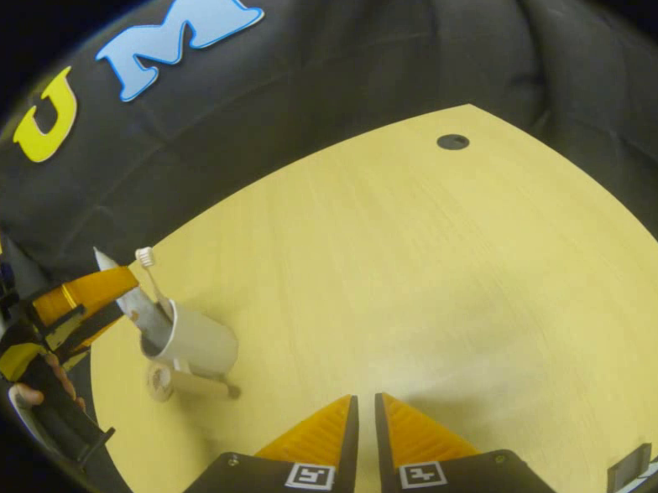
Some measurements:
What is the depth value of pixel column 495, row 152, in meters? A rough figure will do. 0.36
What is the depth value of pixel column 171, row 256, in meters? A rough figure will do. 0.52
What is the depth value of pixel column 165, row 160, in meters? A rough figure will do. 0.55
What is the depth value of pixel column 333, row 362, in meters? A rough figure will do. 0.25
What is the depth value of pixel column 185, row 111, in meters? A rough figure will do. 0.47
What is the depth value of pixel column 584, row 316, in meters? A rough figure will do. 0.17
